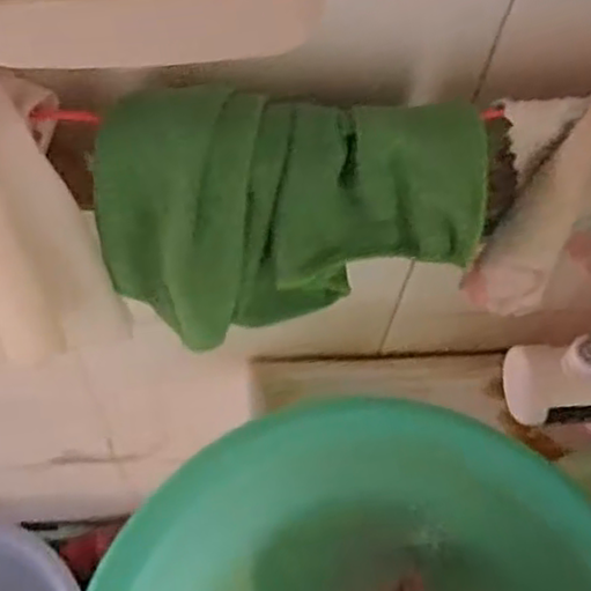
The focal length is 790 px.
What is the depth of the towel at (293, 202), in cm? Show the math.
Edge pixels: (94, 217), (491, 217)
True size ≈ 19.2 cm
Apparent size = 491 − 94 = 397 px
Distance from the camera = focal length × true size / apparent size = 790 × 19.2 / 397 = 38.2 cm
